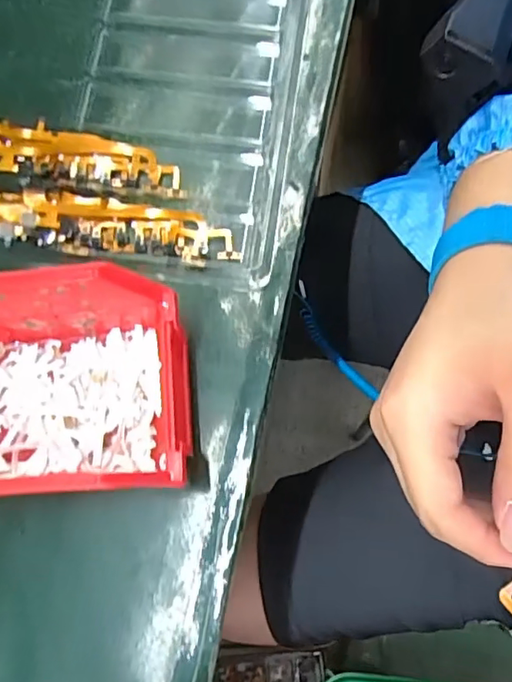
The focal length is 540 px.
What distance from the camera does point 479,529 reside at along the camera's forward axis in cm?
18.0

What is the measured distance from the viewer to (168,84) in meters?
0.392

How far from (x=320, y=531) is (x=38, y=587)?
237 mm

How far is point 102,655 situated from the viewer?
0.275 metres

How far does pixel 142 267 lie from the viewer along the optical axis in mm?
344

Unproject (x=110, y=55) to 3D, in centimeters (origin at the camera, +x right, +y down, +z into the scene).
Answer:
(-8.9, -17.9, 39.9)

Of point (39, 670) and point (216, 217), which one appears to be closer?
point (39, 670)

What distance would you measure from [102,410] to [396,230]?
0.297m

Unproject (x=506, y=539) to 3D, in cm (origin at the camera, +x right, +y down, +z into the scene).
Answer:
(9.0, 7.3, 17.7)

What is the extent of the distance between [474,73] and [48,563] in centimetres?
32.0

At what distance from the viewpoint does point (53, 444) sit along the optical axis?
311mm

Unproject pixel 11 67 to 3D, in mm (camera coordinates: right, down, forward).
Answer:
(-157, -174, 414)

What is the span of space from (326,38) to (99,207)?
191 mm

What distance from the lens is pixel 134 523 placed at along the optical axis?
299 millimetres

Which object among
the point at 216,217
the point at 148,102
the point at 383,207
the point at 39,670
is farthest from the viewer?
the point at 383,207

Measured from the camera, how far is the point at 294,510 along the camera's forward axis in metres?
0.505

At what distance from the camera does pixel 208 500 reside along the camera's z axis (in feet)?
0.980

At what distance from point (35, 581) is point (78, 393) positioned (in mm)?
105

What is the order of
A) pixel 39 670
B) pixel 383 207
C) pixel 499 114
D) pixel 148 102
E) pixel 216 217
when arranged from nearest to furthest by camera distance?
pixel 499 114 < pixel 39 670 < pixel 216 217 < pixel 148 102 < pixel 383 207

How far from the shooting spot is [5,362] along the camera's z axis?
332 millimetres

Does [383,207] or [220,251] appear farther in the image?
[383,207]

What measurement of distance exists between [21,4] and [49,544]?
35.7 cm
